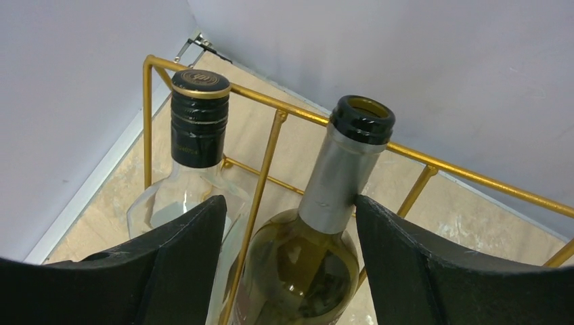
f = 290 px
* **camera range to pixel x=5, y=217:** 12.2 inches
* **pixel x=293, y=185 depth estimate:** 14.1 inches
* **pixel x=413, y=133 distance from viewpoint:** 14.3 inches
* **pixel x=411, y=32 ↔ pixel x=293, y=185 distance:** 7.9 inches
